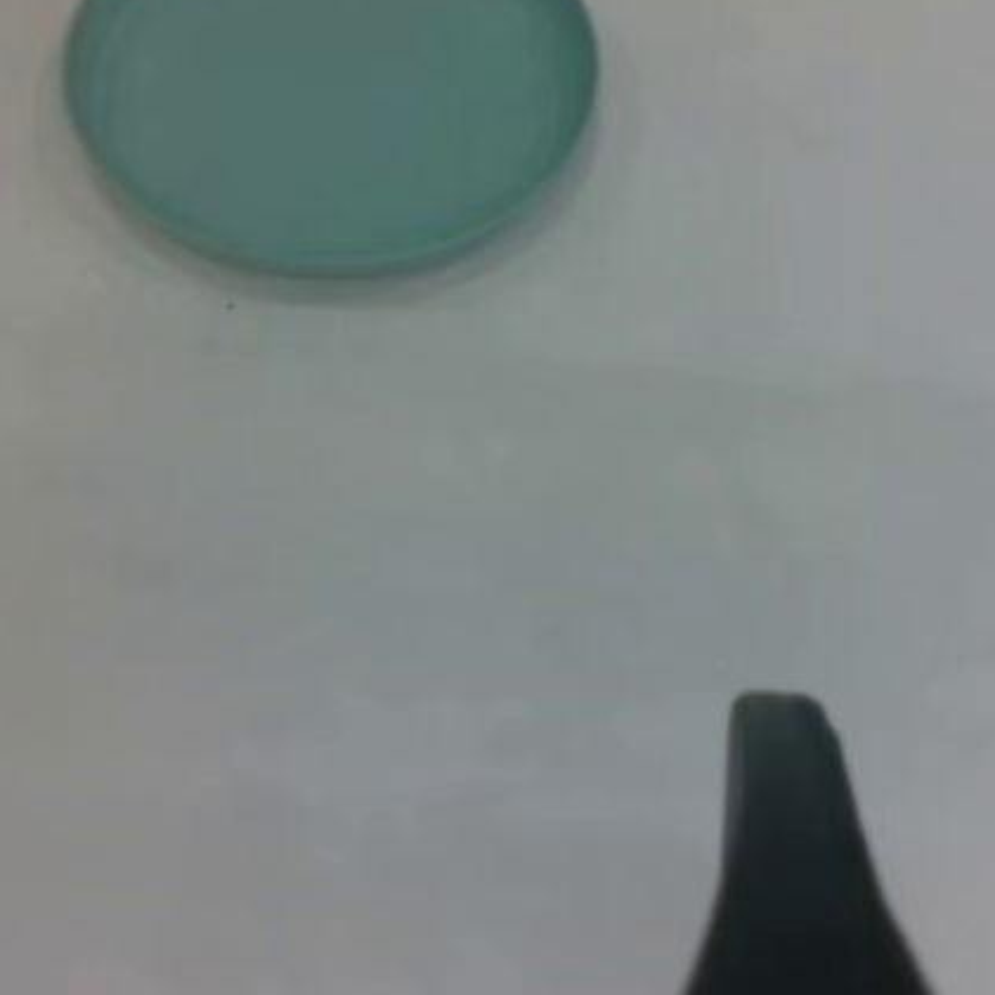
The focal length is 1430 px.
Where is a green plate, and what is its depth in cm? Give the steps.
Position in the image: (329, 74)
Edge pixels: (67, 76), (596, 76)
Apparent span = 596 - 67 = 529 px
Physical span ~ 20.6 cm
Distance = focal length * physical span / apparent span = 1430 * 20.6 / 529 = 55.7 cm
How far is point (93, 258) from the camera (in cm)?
53.3
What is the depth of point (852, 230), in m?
0.556
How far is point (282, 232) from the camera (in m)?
0.538
